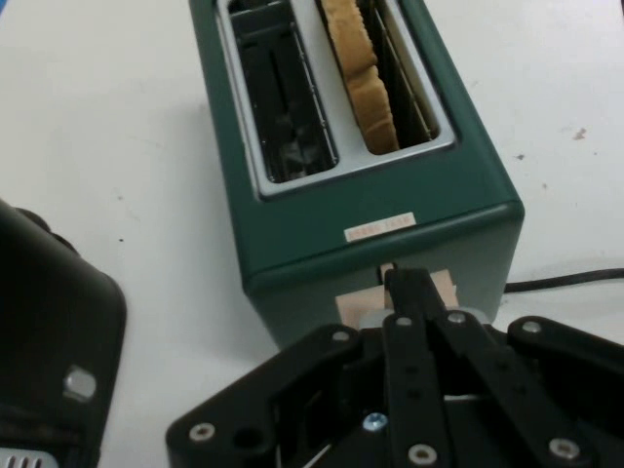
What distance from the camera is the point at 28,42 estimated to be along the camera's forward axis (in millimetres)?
609

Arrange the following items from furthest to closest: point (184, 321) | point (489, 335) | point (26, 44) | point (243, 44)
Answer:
point (26, 44) > point (184, 321) > point (243, 44) > point (489, 335)

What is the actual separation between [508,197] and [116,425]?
0.30 m

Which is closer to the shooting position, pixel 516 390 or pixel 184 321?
pixel 516 390

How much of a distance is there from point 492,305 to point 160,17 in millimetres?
446

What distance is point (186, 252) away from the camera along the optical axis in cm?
45.5

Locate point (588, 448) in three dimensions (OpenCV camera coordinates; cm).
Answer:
(4.3, 3.3, 9.2)

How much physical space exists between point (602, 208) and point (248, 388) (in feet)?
1.22

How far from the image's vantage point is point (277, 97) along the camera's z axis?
0.41 m

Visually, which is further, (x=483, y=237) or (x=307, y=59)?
(x=307, y=59)

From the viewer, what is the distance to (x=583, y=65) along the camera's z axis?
0.48 meters

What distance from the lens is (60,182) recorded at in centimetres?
50.8

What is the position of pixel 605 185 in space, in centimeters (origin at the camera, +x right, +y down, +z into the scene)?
(21.0, -3.4, 42.7)

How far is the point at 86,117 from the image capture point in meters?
0.54

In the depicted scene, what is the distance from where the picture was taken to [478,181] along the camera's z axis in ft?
0.85

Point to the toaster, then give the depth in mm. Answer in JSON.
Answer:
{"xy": [322, 224], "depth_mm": 260}

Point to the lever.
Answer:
[388,269]

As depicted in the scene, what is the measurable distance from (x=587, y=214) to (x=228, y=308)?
0.26m

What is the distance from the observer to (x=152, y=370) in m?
0.41
